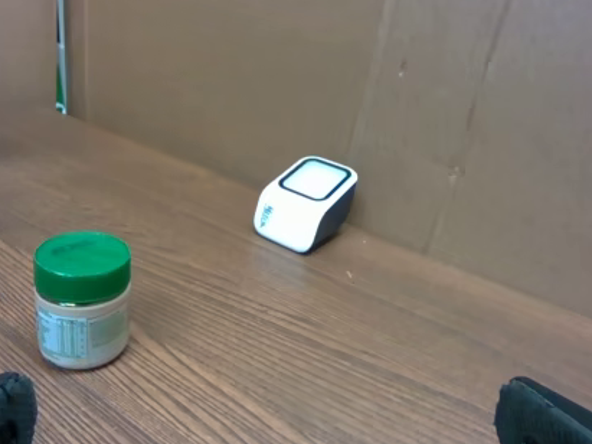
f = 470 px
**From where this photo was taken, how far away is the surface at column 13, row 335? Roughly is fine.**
36 cm

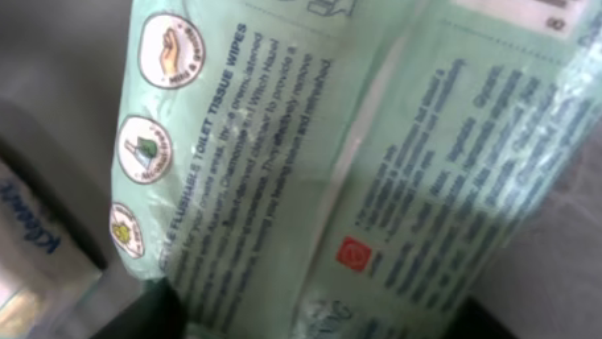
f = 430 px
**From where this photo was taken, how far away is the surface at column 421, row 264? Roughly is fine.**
7 cm

